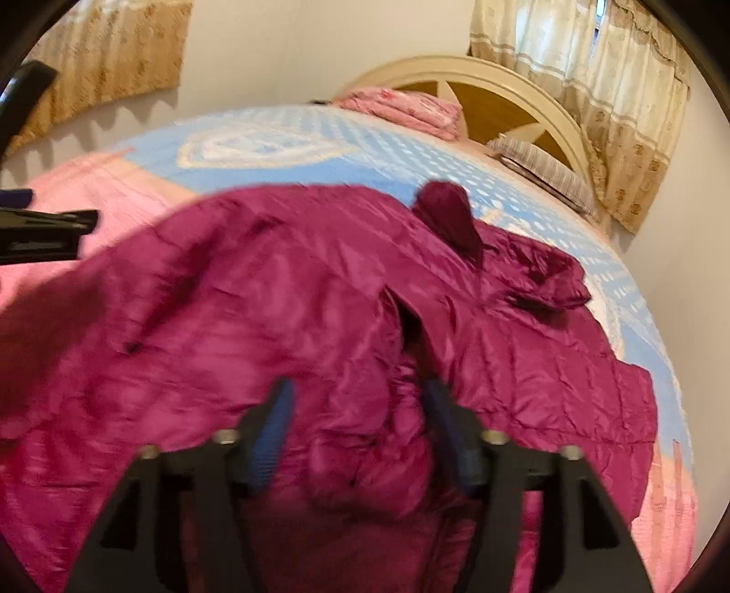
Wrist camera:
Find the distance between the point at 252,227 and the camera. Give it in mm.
Around 171 millimetres

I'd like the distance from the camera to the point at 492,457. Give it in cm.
Around 6.5 centimetres

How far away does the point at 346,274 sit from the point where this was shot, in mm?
Around 172 millimetres

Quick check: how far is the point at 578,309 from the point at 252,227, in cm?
Around 34.0 centimetres

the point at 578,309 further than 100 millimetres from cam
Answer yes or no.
Yes

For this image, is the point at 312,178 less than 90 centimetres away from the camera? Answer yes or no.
Yes

